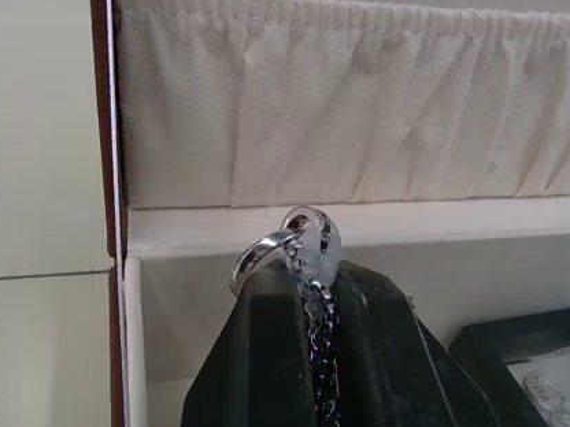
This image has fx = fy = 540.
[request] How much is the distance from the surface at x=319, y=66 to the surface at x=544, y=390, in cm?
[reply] Looks like 11.7 cm.
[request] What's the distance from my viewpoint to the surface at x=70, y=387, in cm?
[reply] I'd estimate 16.1 cm.
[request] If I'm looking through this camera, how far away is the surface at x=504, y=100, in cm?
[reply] Approximately 16.3 cm.
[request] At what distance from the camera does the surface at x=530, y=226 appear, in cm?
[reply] 16.4 cm, roughly.
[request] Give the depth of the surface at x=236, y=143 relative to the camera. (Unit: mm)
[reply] Around 146 mm.
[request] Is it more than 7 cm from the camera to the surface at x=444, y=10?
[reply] Yes
